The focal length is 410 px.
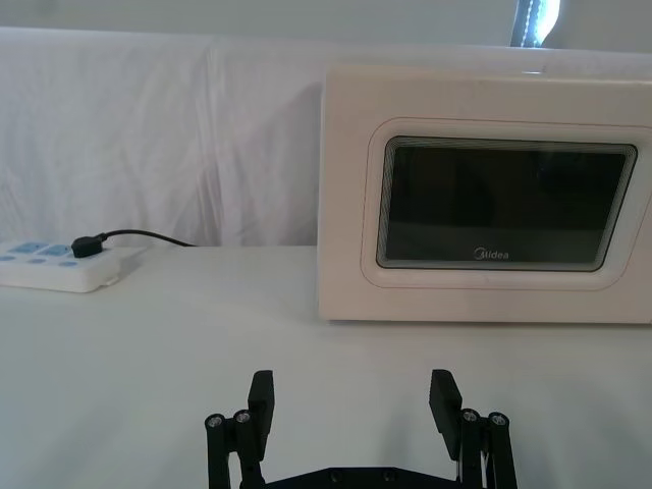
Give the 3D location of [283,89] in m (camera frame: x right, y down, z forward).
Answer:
(-0.070, -0.236, 0.612)

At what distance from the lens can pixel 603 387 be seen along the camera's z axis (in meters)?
0.346

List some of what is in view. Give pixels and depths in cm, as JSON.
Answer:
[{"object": "white power strip", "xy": [57, 263], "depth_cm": 47.2}]

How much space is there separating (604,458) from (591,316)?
0.180 meters

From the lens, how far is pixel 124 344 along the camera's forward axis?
0.384 m

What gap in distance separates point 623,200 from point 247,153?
1.620 feet

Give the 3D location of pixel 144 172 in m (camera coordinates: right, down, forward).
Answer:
(-0.289, -0.113, 0.627)

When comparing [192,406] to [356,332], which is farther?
[356,332]

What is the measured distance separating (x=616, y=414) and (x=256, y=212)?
0.531 meters

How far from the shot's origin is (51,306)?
44.0 centimetres

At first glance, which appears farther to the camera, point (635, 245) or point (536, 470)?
point (635, 245)

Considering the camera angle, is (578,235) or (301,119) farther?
(301,119)

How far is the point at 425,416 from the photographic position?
1.014 feet

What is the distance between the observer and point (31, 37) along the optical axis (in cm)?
55.2

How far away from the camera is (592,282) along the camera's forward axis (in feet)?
1.332

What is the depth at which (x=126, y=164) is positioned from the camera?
619 mm

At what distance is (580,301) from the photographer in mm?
412

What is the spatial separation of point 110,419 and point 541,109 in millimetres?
420
